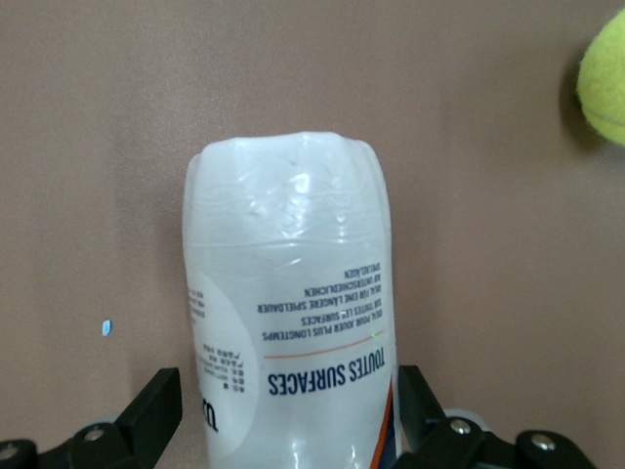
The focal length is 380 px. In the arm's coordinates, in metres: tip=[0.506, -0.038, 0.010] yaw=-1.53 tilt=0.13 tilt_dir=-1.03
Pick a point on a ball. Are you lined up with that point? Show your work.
Ball: at (604, 78)
Spot straight below the gripper: (289, 373)
Offset right in the picture ≈ 0.137 m
Offset up in the picture ≈ 0.126 m
Picture right, in the arm's axes = (cos(yaw), sin(yaw)) = (cos(-1.53), sin(-1.53)) = (0.041, -0.999)
Picture up, in the arm's axes = (-sin(yaw), cos(yaw)) = (0.999, 0.041)
Move = offset right × picture right + offset up × picture up = 0.137 × (0.041, -0.999) + 0.126 × (0.999, 0.041) = (0.131, -0.132) m
New position = tip + move = (0.506, -0.038) + (0.131, -0.132) = (0.637, -0.170) m
Length of the move = √(0.131² + (-0.132)²) = 0.186 m
Lined up (within 0.02 m)? 0.186 ≥ 0.02, so no
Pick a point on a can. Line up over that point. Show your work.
Can: at (292, 292)
Spot straight below the gripper: (289, 373)
Offset right in the picture ≈ -0.001 m
Offset up in the picture ≈ 0.045 m
Picture right, in the arm's axes = (cos(yaw), sin(yaw)) = (cos(-1.53), sin(-1.53)) = (0.041, -0.999)
Picture up, in the arm's axes = (-sin(yaw), cos(yaw)) = (0.999, 0.041)
Move = offset right × picture right + offset up × picture up = -0.001 × (0.041, -0.999) + 0.045 × (0.999, 0.041) = (0.045, 0.003) m
New position = tip + move = (0.506, -0.038) + (0.045, 0.003) = (0.551, -0.035) m
Length of the move = √(0.045² + 0.003²) = 0.045 m
Lined up already (within 0.02 m)? 0.045 ≥ 0.02, so no
